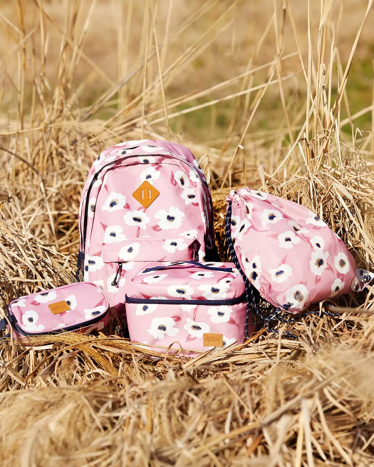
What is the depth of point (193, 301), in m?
2.599
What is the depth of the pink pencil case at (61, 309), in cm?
260.3
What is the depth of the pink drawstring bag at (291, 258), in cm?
256.8
